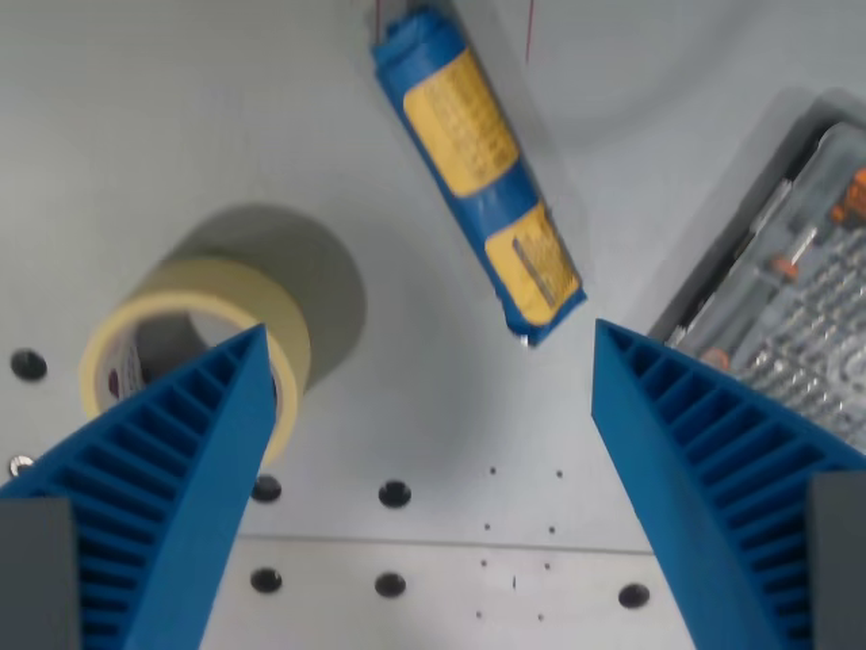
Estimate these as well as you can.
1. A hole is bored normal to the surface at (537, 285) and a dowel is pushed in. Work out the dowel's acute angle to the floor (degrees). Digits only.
84
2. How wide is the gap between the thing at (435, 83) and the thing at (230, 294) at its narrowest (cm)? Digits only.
8.7
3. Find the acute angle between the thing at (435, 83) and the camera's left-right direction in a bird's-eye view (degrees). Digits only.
62
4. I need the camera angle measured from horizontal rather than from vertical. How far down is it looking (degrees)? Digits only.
67
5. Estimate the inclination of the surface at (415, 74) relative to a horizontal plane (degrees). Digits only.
17
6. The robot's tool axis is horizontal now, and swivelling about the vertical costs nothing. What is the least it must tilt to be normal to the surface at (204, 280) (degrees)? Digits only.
1
